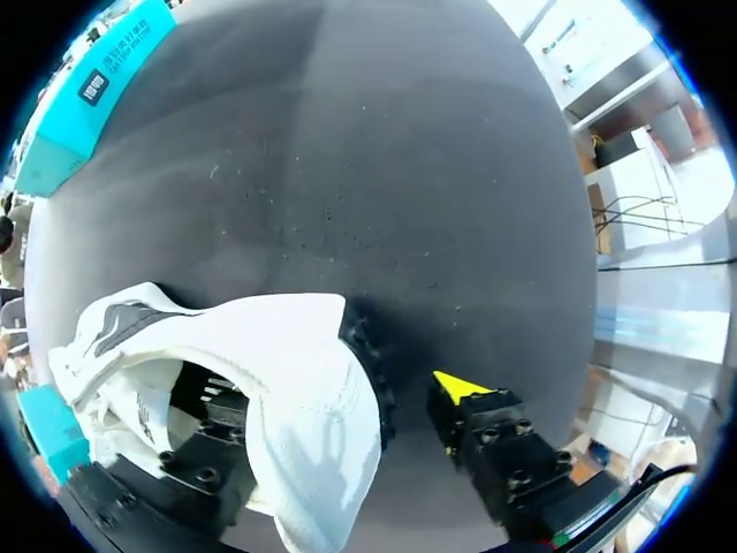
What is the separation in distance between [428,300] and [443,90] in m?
0.187

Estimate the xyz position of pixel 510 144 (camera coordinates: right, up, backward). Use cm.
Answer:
(12.8, 12.3, -16.4)

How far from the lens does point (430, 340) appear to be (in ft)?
0.512

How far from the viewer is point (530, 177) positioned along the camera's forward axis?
164 millimetres

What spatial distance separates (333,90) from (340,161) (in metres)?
0.076

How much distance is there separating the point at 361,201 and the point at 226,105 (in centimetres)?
16.3

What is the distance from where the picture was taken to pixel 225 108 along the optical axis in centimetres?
14.9

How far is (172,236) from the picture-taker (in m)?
0.145

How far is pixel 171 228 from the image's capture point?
0.145 metres

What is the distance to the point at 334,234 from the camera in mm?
153

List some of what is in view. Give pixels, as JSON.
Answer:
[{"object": "shoe", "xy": [242, 368]}]

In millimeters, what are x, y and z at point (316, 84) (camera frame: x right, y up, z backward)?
(-43, 168, -154)

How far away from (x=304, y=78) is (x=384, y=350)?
233 millimetres

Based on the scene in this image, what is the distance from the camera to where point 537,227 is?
0.164 meters

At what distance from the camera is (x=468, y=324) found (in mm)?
158
